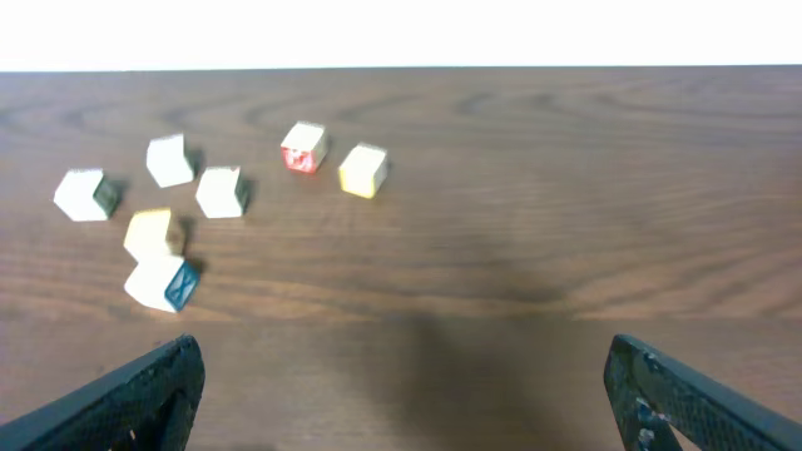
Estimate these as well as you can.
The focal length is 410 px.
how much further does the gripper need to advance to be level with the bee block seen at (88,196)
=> About 9.6 in along the axis.
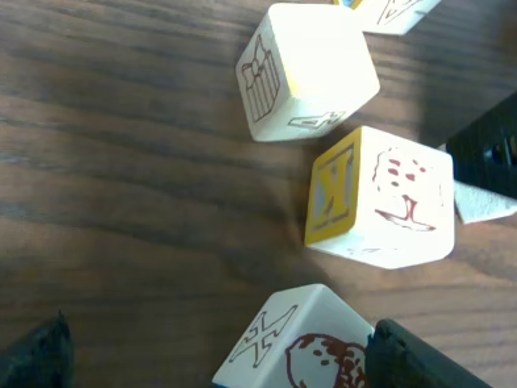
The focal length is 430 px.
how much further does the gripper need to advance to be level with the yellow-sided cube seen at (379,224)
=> About 1.1 in along the axis.
